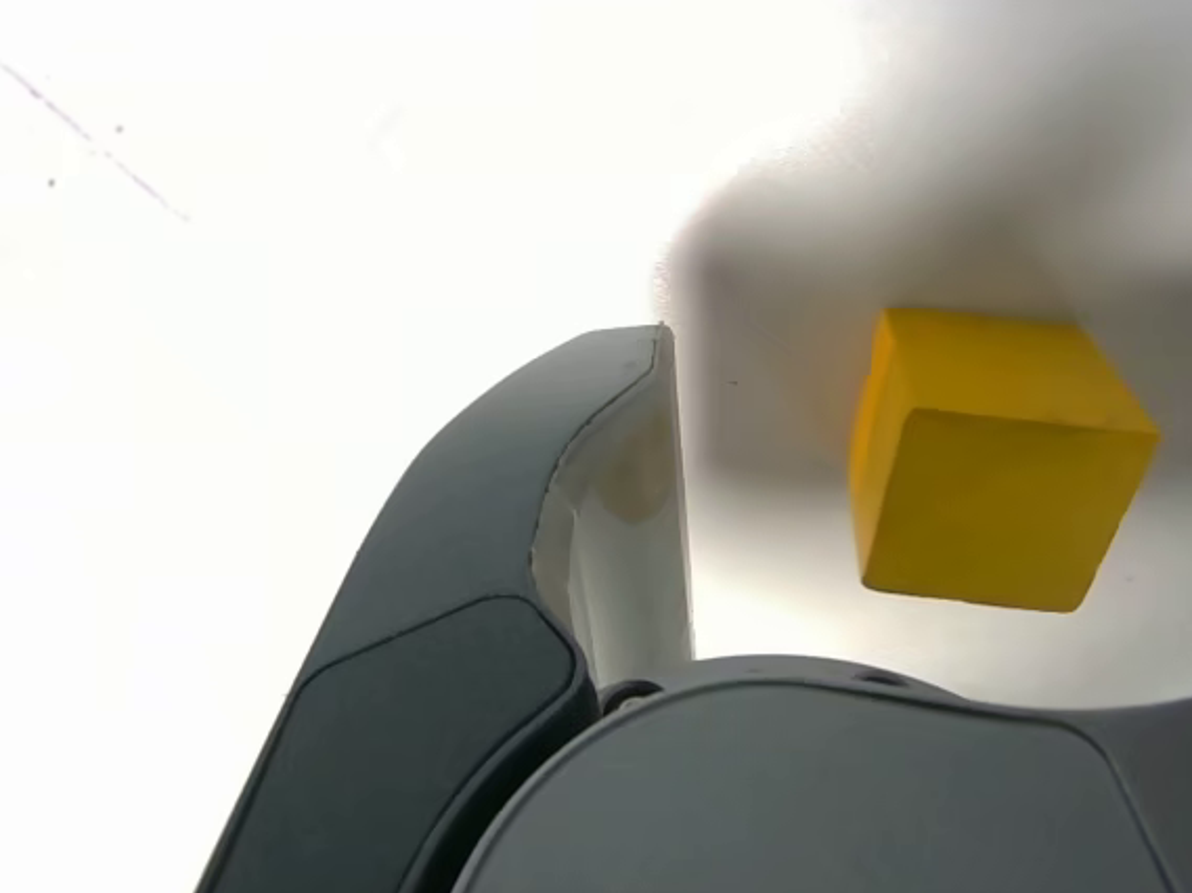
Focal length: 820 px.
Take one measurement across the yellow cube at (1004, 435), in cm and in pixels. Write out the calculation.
Actual size ≈ 5.5 cm
Edge pixels: (983, 605), (1020, 320)
Size in the image = sqrt((1020 - 983)^2 + (605 - 320)^2) = 287 px
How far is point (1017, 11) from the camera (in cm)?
13.5
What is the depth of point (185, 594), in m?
0.236
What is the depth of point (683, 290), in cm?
16.8
